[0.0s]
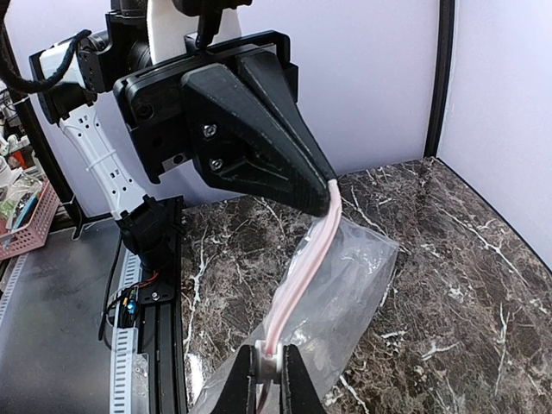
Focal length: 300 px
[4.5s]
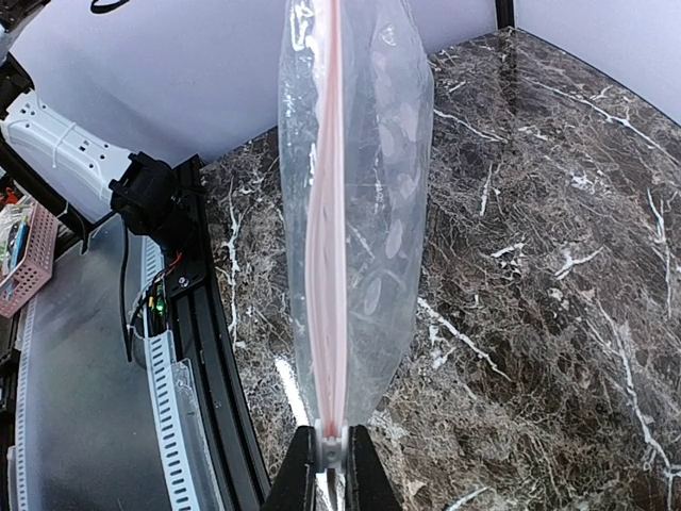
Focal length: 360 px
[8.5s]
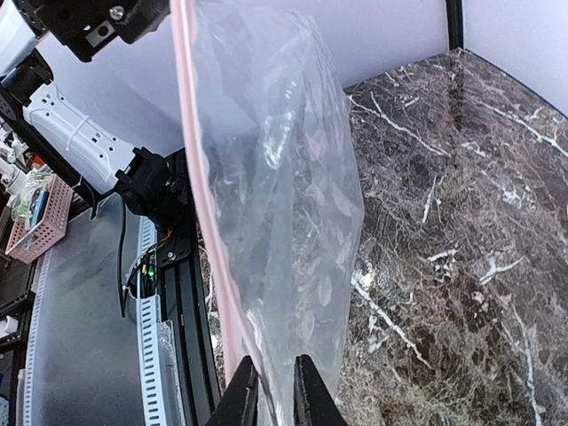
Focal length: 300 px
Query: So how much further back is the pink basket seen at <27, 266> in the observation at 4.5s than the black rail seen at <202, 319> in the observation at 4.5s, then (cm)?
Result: 13.2 cm
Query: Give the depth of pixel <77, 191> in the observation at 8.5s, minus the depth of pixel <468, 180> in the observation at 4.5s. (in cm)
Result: 22.1 cm
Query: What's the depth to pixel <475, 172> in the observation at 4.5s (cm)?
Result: 42.0 cm
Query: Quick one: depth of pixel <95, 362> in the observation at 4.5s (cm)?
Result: 45.2 cm
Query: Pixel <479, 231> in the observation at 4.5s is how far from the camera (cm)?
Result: 37.6 cm
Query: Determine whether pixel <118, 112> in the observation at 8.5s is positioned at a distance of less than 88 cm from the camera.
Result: Yes
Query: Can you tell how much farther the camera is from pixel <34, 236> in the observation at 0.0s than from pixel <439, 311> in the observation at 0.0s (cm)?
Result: 18.8 cm
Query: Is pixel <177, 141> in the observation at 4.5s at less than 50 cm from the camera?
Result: No
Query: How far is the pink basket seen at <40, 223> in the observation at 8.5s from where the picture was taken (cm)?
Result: 59.6 cm
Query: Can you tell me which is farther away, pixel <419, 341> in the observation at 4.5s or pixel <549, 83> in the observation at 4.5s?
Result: Pixel <549, 83> in the observation at 4.5s
